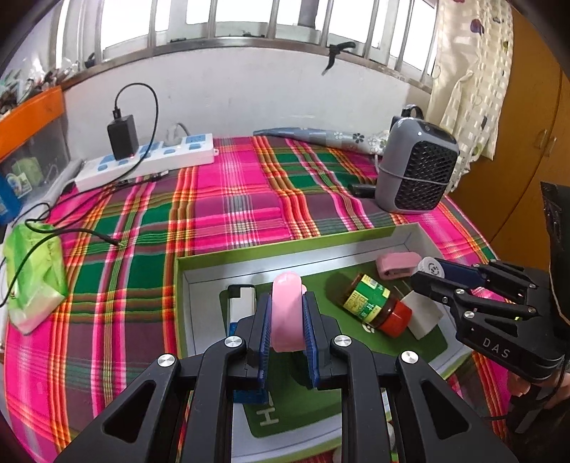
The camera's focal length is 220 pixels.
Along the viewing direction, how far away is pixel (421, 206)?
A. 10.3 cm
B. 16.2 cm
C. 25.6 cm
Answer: C
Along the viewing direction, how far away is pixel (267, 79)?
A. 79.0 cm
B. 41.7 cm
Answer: B
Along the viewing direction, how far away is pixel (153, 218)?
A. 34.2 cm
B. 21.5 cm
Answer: B
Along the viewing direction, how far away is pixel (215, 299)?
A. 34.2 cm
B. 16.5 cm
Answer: B
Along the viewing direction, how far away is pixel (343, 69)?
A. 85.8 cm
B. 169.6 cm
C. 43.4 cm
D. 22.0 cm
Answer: C
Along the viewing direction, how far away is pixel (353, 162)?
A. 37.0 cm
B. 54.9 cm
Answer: A
